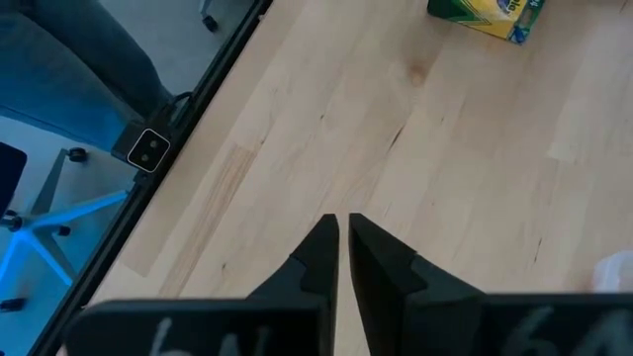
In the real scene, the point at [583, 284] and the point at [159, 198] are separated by 44 centimetres, point to point.
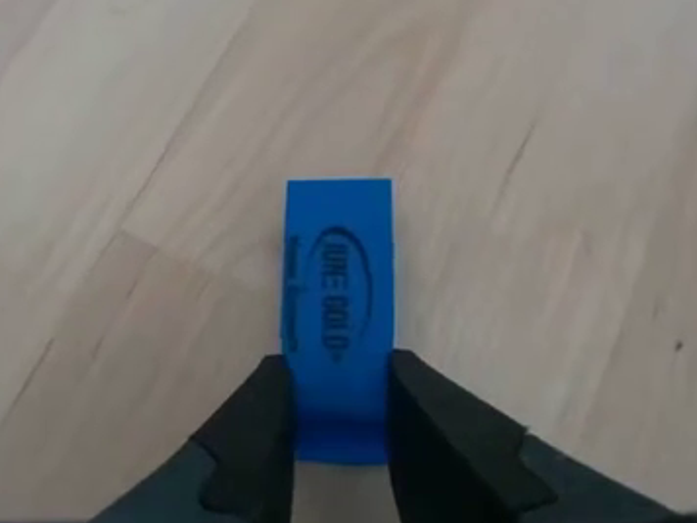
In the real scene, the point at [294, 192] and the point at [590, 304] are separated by 5 centimetres, point to point.
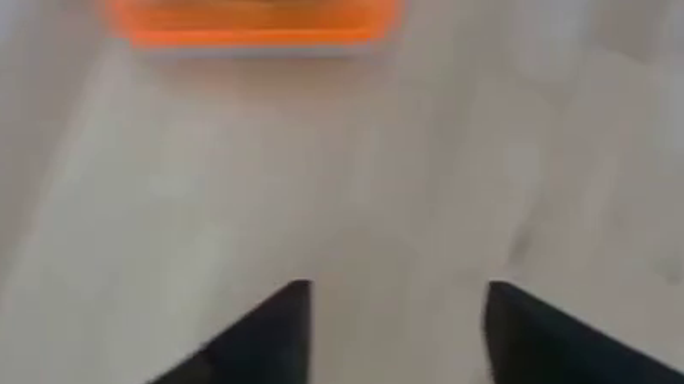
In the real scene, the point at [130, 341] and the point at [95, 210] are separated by 7 centimetres, point to point.
